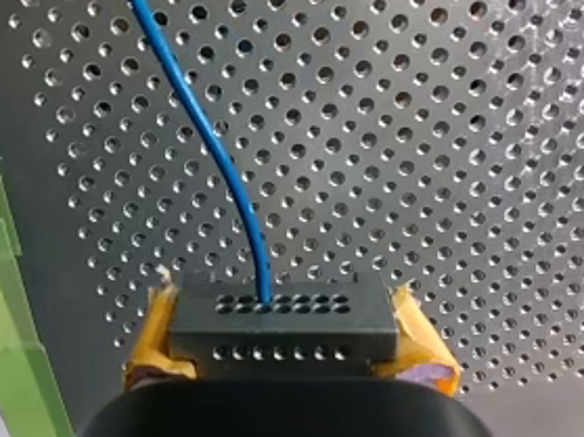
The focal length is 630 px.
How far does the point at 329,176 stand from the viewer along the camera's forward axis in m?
0.361

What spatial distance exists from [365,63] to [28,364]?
284mm

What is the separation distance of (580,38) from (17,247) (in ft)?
1.093

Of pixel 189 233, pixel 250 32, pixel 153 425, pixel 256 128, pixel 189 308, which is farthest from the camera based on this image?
pixel 189 233

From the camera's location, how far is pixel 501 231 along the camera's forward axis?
0.385 metres

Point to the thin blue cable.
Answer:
[218, 153]

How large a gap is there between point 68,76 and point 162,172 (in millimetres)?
71

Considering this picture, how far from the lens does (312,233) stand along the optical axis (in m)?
0.377

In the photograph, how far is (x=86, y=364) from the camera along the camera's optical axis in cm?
40.9

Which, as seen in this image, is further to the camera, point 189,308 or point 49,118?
point 49,118

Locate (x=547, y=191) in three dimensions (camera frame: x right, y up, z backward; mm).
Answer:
(150, 16, -376)

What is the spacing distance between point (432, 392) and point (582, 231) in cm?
34.5

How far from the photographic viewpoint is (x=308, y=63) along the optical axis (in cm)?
33.3

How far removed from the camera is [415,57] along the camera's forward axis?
1.100 ft

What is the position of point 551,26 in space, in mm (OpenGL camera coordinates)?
(134, 100, -333)

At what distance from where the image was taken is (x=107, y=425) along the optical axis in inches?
3.14

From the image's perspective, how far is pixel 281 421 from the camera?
0.078m

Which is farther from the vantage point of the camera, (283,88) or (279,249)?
(279,249)
